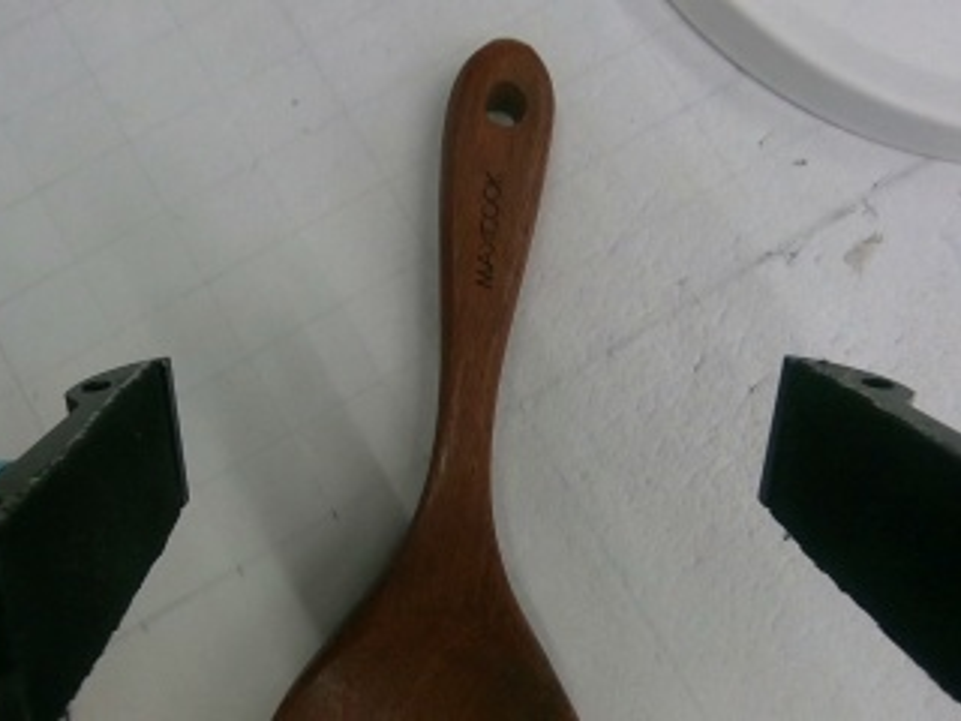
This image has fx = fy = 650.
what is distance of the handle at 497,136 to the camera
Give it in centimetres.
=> 13.9 cm.
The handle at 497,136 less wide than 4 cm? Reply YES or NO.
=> YES.
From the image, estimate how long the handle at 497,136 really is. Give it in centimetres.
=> 9.1 cm.
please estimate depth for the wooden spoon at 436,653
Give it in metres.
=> 0.128 m.
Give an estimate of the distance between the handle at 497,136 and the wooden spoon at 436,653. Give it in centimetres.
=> 10.7 cm.
